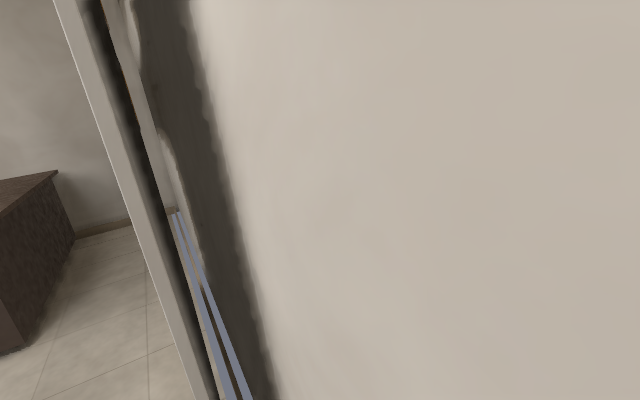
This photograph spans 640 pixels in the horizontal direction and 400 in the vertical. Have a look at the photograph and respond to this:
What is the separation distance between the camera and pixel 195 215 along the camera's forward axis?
143.1 cm

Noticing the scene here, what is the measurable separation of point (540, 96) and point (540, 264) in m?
0.048

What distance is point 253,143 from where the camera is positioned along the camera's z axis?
0.321 meters

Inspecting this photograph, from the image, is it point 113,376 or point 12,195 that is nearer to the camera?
point 113,376

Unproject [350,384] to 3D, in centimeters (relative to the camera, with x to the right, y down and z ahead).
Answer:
(2.5, 15.3, 26.1)

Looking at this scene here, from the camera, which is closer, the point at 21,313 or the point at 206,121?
the point at 206,121

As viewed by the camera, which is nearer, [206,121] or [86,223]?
[206,121]

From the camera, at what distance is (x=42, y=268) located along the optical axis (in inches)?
90.85

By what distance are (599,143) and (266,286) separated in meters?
0.431

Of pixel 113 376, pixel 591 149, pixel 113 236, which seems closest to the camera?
pixel 591 149

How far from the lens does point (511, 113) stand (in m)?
0.089

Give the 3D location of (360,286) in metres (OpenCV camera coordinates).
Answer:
(0.026, 0.055, 0.199)

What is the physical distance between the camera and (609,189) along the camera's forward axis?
74 millimetres

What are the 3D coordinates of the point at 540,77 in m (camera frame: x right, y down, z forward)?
(0.056, -0.031, 0.081)

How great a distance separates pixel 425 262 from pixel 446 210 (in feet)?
0.098

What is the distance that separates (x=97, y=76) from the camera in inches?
14.21

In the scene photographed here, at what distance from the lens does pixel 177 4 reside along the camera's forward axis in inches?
18.70

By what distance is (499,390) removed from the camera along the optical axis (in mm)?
121

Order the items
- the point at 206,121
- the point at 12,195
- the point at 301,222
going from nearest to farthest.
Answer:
the point at 301,222
the point at 206,121
the point at 12,195

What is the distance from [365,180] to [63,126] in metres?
3.943

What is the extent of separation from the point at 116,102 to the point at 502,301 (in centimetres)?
57.1

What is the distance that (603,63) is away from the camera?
0.069 metres

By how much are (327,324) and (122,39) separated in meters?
3.888
